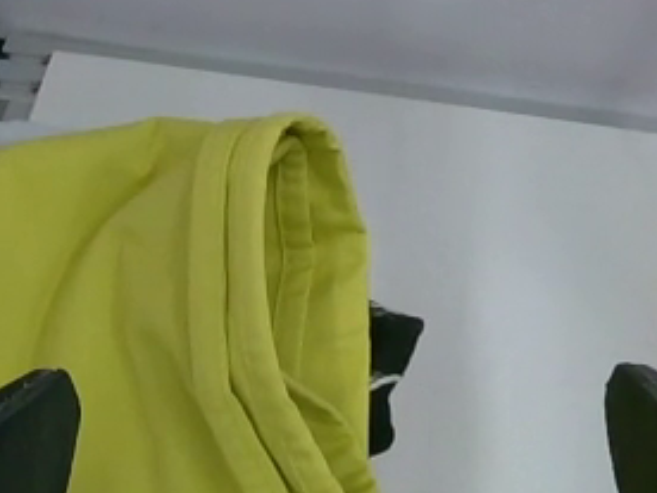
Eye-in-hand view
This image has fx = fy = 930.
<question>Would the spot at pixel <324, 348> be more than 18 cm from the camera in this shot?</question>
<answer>yep</answer>
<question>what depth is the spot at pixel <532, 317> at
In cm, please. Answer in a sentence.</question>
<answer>The spot at pixel <532, 317> sits about 59.7 cm away.</answer>
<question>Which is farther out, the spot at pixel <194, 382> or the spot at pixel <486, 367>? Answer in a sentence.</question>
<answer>It's the spot at pixel <486, 367>.</answer>
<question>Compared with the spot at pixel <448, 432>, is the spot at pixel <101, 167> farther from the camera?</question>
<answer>nope</answer>
